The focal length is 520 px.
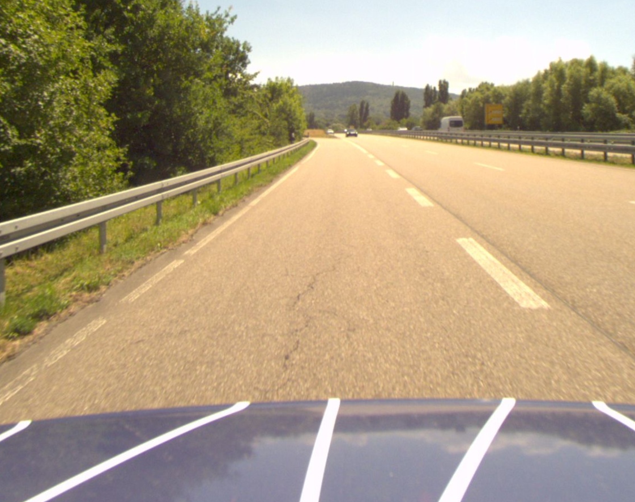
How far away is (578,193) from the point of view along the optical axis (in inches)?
471

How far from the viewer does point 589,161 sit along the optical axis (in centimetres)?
2074

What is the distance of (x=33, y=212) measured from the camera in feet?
24.6

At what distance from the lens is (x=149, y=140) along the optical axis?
545 inches

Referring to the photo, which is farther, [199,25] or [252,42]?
[252,42]

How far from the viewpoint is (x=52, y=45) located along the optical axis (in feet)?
26.8

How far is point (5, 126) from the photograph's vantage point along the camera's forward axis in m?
6.90

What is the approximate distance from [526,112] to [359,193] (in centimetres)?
6459

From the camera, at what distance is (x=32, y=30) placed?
699 centimetres

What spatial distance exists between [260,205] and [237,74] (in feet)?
70.2

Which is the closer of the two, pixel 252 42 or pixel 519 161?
pixel 519 161

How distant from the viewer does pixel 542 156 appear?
25.5m

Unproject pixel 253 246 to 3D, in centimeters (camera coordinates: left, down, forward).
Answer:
(94, -10, 773)

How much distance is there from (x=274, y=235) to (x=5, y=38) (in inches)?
192

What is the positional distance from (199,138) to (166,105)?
2.26m

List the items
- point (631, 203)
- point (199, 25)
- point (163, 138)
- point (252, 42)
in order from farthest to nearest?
point (252, 42), point (163, 138), point (199, 25), point (631, 203)

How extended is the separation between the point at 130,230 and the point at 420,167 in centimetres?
1399

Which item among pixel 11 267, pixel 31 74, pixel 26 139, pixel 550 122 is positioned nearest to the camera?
pixel 11 267

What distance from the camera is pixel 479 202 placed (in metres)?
11.1

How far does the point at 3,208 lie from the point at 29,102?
168cm

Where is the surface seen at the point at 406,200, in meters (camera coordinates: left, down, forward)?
(-2.03, -1.18, 11.76)

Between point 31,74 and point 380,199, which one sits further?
point 380,199

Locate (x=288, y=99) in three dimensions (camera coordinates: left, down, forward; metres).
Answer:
(2.78, -14.32, 47.22)
